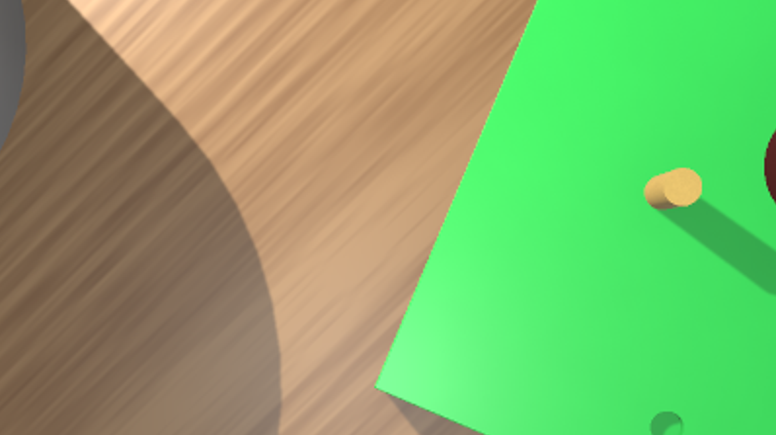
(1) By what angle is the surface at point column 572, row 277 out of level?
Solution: roughly 0°
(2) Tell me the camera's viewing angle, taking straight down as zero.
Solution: roughly 4°
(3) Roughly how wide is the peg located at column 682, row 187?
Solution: roughly 0.014 metres
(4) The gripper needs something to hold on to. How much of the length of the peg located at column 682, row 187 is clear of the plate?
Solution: roughly 0.029 metres
